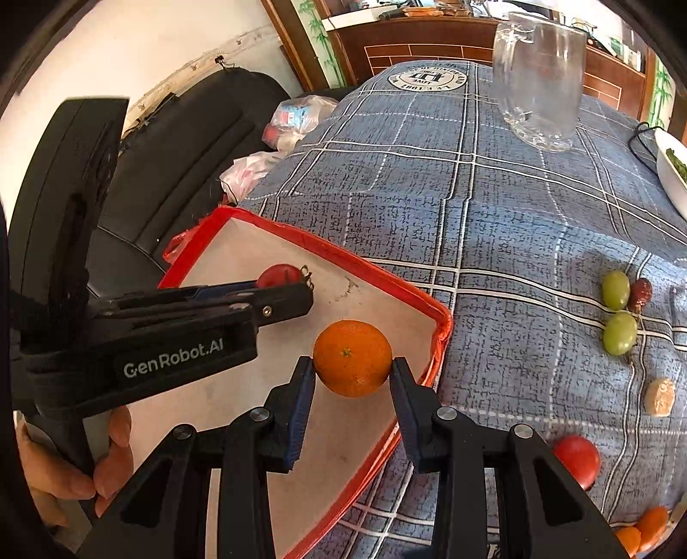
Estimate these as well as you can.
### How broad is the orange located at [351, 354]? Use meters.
0.034 meters.

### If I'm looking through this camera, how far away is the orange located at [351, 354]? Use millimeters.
104 millimeters.

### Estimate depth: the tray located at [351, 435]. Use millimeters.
132 millimeters.

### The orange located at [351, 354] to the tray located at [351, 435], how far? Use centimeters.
6.1 centimeters.

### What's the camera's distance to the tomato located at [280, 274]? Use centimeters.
15.3 centimeters.

